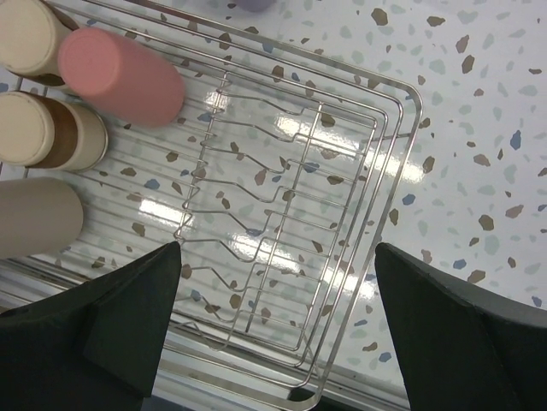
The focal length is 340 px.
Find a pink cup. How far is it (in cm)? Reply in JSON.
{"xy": [120, 73], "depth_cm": 26.2}
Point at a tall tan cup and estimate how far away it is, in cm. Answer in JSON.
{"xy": [38, 214], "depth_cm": 32.1}
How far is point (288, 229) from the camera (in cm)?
40.3
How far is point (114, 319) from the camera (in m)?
0.090
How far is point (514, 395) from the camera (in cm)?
6.4
